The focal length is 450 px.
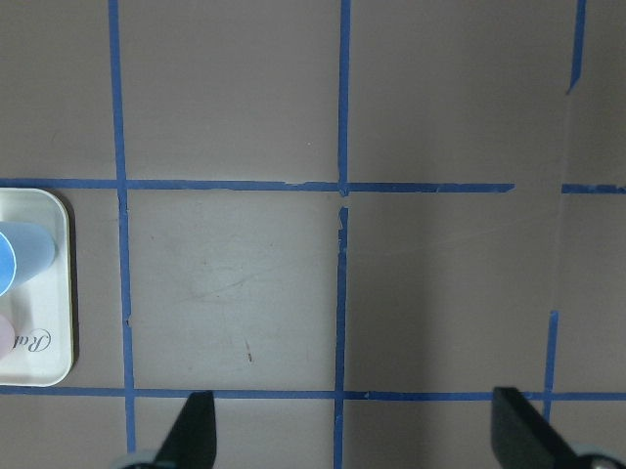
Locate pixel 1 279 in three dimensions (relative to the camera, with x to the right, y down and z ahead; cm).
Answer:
(-29.4, 4.1, 42.3)

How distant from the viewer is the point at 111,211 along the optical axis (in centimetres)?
49.5

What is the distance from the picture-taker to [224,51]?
47.3cm

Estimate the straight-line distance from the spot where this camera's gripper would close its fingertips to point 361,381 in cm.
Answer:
38.0

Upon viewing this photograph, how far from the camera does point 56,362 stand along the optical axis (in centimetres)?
51.4

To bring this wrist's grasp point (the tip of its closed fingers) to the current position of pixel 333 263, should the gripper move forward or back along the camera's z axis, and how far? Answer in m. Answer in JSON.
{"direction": "forward", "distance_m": 0.343}

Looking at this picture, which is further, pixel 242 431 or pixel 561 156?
pixel 242 431

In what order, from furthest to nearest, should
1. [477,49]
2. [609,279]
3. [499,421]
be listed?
[609,279], [477,49], [499,421]

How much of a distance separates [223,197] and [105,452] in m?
0.335

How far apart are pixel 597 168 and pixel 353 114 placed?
271mm

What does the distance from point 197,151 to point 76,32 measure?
0.172 meters

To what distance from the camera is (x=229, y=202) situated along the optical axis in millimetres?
494

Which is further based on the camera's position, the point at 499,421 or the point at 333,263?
the point at 333,263

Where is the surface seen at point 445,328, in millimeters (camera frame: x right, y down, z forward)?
(147, 105, 514)

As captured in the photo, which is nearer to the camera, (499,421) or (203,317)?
(499,421)

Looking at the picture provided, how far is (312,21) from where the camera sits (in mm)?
469

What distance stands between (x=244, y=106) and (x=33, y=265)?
0.870 ft

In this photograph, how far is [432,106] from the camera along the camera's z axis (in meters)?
0.481

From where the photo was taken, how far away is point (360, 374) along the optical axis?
52.1 cm

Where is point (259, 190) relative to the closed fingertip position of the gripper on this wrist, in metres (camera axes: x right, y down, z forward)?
(-0.073, -0.108, 0.332)

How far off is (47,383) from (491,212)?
53.4cm

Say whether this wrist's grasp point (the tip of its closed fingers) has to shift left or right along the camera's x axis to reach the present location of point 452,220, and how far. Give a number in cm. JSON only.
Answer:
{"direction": "right", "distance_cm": 13.7}

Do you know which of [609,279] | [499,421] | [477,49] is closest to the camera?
[499,421]

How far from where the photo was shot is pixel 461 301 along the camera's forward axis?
1.673ft

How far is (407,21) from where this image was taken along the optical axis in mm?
469

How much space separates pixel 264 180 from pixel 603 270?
390mm

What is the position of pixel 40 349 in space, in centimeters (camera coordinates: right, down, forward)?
(-31.2, 12.8, 51.3)
